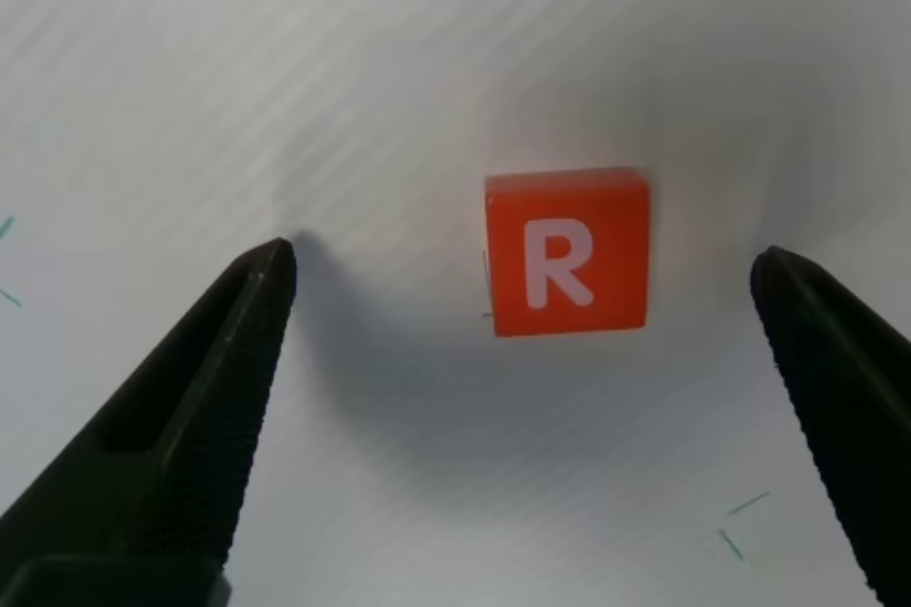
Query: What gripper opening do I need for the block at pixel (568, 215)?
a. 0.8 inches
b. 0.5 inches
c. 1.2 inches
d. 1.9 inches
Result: c. 1.2 inches
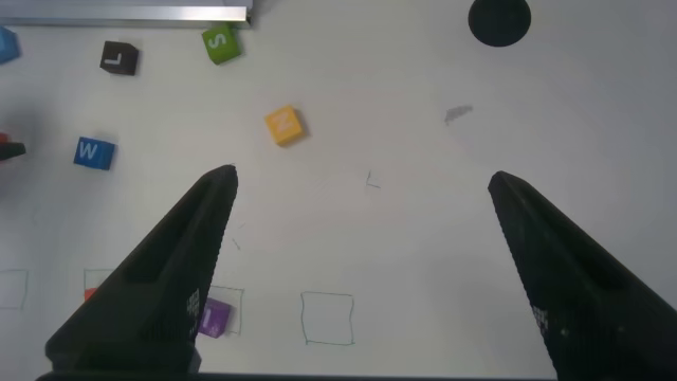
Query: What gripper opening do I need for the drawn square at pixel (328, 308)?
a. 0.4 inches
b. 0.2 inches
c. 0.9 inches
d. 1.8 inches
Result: d. 1.8 inches
